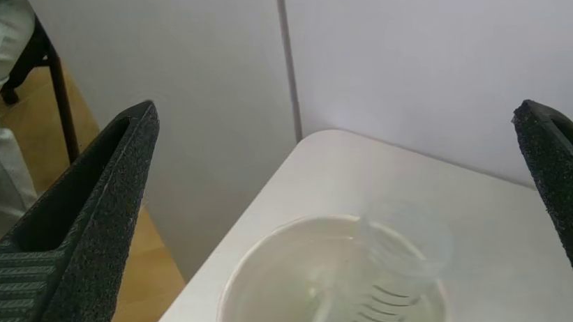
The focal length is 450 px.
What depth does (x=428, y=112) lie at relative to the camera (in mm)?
330

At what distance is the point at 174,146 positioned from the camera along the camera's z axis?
0.663 m

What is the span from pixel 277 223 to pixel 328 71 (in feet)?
0.423

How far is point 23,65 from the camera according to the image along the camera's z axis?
3.721 feet

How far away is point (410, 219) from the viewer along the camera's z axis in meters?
0.320

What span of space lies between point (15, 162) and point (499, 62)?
1.007 metres

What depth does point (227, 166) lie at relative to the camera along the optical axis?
1.973ft

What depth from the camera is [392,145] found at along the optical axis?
37.3 centimetres

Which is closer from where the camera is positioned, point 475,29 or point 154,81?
point 475,29

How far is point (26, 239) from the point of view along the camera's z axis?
80 millimetres

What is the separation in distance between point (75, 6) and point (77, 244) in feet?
1.782

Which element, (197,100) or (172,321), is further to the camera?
(197,100)

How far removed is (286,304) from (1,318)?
13.9 cm

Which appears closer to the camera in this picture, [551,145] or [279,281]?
[551,145]

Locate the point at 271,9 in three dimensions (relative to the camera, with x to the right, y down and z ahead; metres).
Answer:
(-0.012, -0.120, 0.348)

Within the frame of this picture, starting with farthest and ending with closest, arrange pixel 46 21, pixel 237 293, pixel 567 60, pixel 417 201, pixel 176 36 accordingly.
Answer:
pixel 46 21, pixel 176 36, pixel 417 201, pixel 567 60, pixel 237 293

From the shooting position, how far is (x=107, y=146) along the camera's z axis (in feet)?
0.333

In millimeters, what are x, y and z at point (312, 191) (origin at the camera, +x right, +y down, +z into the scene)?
(20, 23, 347)

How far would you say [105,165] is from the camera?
0.320ft

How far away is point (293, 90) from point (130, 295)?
972 millimetres

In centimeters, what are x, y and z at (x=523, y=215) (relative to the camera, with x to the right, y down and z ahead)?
(16.5, 3.7, 30.9)

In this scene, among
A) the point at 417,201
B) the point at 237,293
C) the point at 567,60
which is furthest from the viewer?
the point at 417,201

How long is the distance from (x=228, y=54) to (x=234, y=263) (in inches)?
8.08
